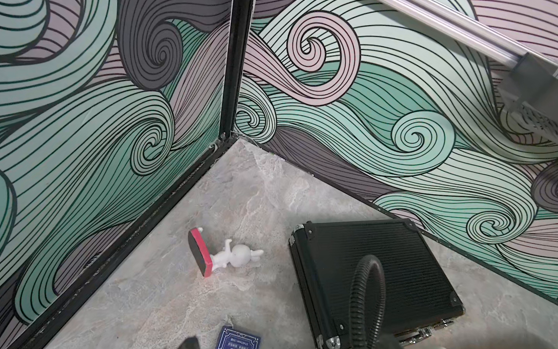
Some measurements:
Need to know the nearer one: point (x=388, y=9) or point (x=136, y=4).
Point (x=136, y=4)
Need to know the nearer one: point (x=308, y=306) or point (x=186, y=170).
Point (x=308, y=306)
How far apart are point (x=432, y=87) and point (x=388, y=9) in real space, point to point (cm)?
16.3 centimeters
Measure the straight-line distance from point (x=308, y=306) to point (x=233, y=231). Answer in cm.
18.8 centimeters
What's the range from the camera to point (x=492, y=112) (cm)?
49.7 centimeters
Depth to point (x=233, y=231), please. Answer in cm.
49.1 centimeters
